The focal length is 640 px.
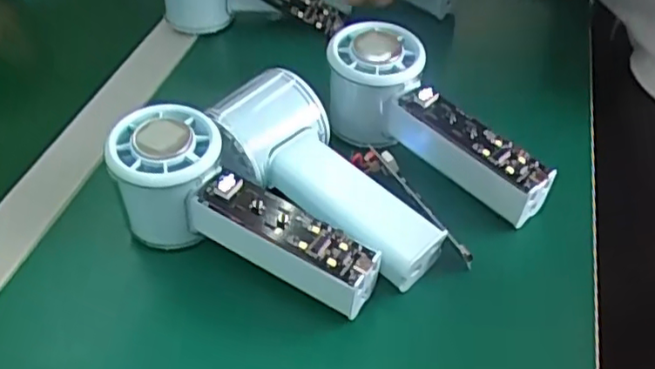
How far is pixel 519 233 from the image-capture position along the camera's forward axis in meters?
0.355

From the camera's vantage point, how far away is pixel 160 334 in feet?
1.245

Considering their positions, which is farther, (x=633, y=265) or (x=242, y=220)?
(x=633, y=265)

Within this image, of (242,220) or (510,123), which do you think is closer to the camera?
(242,220)

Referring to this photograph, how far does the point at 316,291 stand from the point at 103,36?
0.632 meters

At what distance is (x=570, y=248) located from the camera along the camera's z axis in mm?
339

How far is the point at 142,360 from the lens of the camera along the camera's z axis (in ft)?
1.277

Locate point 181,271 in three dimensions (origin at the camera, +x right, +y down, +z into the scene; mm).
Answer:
(-82, 48, 360)

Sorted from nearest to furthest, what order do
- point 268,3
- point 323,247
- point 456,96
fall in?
point 323,247, point 268,3, point 456,96

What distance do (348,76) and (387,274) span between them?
0.385ft

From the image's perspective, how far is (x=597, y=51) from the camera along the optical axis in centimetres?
54.0

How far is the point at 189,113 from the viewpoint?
342mm

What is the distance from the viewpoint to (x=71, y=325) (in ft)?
1.303

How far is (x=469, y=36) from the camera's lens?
56.9cm

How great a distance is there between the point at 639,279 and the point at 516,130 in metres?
0.216

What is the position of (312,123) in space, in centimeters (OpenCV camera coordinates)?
(-0.9, -3.5, 36.6)

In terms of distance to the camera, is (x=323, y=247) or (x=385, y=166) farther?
(x=385, y=166)

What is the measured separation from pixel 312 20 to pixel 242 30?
6.1 centimetres

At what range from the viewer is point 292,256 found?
12.09 inches

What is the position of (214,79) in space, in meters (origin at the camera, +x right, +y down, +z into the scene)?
(-0.088, -0.082, 0.504)

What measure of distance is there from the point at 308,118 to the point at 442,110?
0.249 feet

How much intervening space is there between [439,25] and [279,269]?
0.305 meters

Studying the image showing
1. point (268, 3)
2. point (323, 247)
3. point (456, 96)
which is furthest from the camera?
point (456, 96)
